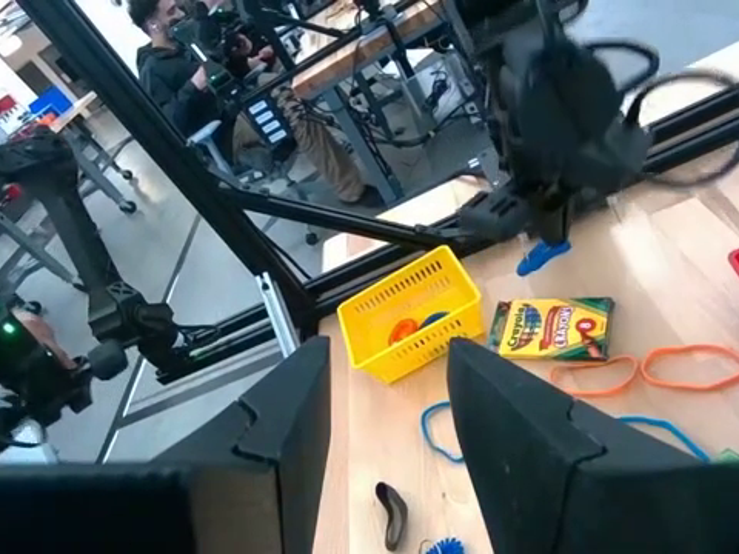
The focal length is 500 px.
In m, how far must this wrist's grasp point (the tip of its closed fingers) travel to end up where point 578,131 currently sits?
0.275

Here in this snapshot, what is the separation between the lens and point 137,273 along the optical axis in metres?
3.542

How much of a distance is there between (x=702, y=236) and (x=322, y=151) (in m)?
1.758

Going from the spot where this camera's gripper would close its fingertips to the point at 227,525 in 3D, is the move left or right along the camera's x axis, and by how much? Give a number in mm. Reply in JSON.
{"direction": "left", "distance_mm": 17}

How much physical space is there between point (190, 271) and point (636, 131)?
3.060 m

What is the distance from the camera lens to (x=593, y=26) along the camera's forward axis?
2849 mm

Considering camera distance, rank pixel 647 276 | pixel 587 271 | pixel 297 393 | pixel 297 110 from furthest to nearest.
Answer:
pixel 297 110 > pixel 587 271 > pixel 647 276 > pixel 297 393

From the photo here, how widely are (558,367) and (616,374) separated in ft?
0.165

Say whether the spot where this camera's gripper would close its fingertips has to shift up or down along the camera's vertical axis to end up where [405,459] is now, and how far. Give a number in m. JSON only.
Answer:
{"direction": "down", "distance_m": 0.158}

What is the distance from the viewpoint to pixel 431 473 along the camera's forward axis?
1.509 feet

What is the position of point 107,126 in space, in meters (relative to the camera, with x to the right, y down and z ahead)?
(-2.576, -1.472, 4.765)

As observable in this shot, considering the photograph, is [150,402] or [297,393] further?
[150,402]

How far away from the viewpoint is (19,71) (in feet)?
14.224

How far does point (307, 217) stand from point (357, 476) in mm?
300

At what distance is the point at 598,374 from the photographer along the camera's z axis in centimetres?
45.2

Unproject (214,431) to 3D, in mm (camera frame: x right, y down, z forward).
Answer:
(-20, 20, 64)

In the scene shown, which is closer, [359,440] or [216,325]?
[359,440]

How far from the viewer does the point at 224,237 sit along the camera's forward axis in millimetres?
620

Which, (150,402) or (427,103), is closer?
(150,402)

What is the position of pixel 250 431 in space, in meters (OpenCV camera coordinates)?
(-0.016, 0.020, 0.064)

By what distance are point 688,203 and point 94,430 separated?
8.643 ft

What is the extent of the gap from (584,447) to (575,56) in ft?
0.979

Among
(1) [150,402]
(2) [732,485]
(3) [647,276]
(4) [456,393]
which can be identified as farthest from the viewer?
(1) [150,402]

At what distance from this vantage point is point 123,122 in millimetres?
525

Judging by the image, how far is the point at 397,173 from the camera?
237.3 centimetres

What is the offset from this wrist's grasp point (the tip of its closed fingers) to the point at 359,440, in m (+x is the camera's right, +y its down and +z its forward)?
(-0.017, 0.154, 0.417)

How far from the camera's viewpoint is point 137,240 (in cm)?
406.5
